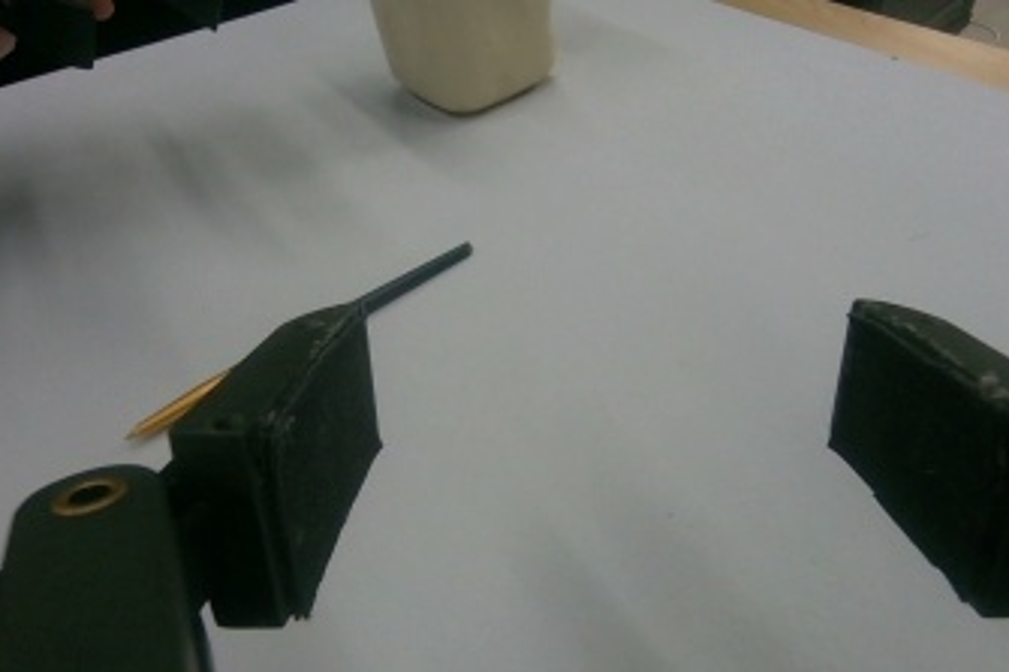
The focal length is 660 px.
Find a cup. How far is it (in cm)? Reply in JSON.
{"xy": [465, 52], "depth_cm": 34.2}
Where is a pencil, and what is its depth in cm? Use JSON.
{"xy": [405, 278], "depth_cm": 27.1}
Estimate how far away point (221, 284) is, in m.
0.287
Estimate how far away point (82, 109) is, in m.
0.428
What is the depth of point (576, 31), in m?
0.447
